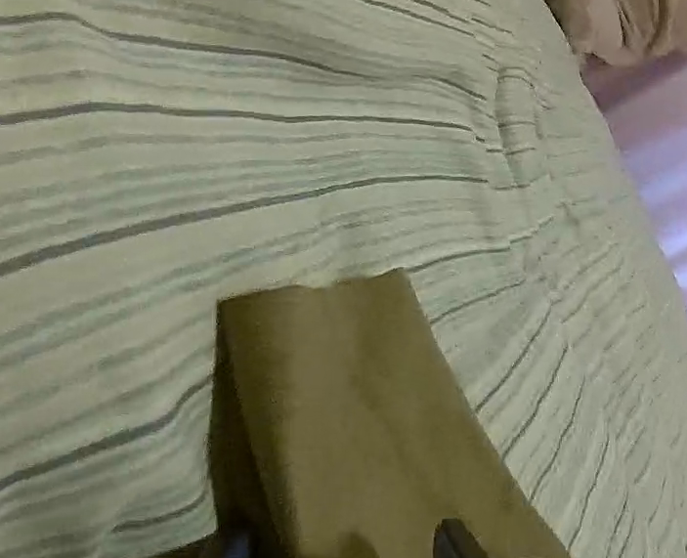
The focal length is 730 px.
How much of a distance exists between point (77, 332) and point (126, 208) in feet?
0.085

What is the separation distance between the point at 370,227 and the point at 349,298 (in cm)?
4.0

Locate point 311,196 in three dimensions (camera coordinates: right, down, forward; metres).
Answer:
(-0.009, -0.022, 0.194)

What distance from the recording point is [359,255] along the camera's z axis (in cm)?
21.3

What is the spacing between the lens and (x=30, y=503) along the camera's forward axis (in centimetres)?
9.6

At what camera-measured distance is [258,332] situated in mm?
153

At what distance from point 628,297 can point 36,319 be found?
2.337ft

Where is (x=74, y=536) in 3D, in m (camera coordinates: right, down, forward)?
(-0.042, 0.039, 0.104)

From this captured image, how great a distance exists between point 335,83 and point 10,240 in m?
0.139

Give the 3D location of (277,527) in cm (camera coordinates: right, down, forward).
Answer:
(-1.3, 4.7, 13.4)

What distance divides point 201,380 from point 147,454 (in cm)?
2.1

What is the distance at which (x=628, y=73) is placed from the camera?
1648 mm

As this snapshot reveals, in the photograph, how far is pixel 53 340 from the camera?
0.347ft

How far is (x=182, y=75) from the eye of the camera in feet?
0.492

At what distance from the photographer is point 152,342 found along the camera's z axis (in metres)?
0.127

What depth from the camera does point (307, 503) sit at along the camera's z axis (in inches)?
5.49

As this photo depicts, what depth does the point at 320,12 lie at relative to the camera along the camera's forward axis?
210 mm

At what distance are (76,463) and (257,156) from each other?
0.294ft
